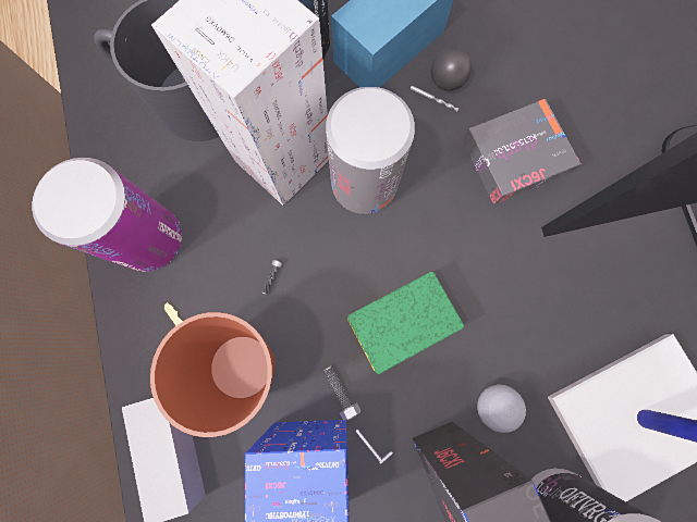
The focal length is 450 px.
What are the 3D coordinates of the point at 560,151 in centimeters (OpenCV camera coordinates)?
(20.1, -10.4, 42.6)

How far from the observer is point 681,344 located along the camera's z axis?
0.420 m

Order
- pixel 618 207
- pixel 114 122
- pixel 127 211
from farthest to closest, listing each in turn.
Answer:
1. pixel 114 122
2. pixel 127 211
3. pixel 618 207

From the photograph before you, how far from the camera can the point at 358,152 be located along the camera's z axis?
32.5 cm

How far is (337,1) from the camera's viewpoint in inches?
19.19

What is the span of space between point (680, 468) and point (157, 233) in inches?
19.32

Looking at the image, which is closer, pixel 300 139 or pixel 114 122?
pixel 300 139

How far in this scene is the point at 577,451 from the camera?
1.313ft

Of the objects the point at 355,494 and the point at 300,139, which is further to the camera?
the point at 355,494

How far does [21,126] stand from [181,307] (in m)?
0.815

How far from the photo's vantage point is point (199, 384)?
0.381m

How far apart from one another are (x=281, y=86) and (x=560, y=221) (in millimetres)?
214

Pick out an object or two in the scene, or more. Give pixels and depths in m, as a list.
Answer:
- box [298, 473]: 0.287 m
- bolt [342, 396]: 0.401 m
- block [162, 463]: 0.359 m
- sponge [404, 322]: 0.394 m

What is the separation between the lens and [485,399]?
38.3 centimetres

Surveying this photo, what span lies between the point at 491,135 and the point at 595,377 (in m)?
0.241

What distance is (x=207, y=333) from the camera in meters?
0.368

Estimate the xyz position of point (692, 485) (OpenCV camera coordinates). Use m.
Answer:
(0.304, 0.199, 0.397)

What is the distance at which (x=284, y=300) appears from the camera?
0.427 meters
